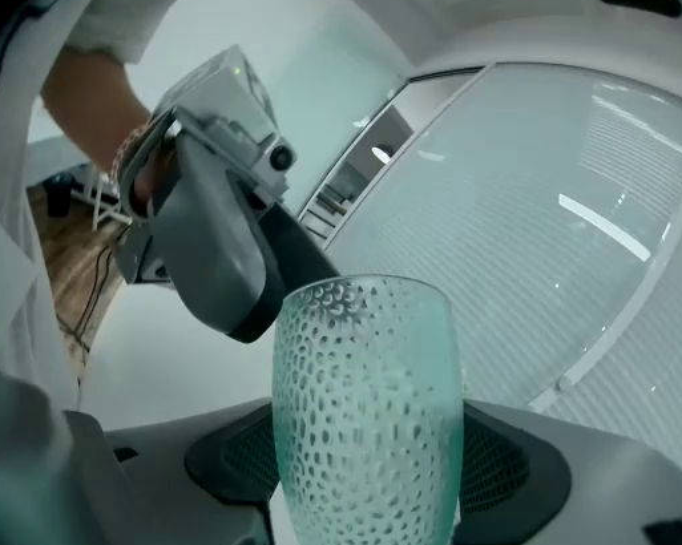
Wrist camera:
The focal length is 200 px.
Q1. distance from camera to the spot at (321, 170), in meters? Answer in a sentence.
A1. In this image, the depth of the spot at (321, 170) is roughly 1.73 metres.

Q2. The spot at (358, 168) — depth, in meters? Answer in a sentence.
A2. In this image, the depth of the spot at (358, 168) is roughly 1.88 metres.

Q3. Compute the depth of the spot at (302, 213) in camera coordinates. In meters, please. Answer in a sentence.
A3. The camera sees the spot at (302, 213) at a depth of 1.88 metres.

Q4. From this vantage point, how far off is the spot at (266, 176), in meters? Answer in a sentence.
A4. The depth of the spot at (266, 176) is 0.14 metres.

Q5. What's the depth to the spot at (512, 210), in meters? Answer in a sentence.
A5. The image puts the spot at (512, 210) at a depth of 0.44 metres.

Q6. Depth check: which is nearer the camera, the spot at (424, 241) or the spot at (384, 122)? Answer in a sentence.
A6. Between the spot at (424, 241) and the spot at (384, 122), the one closer to the camera is the spot at (424, 241).

